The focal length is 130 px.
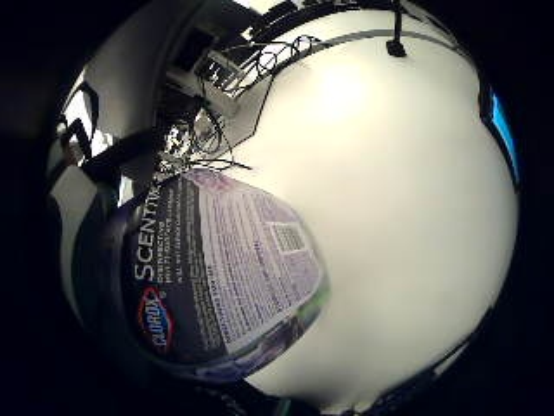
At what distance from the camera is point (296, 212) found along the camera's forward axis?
0.130 m

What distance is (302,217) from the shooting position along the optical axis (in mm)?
126
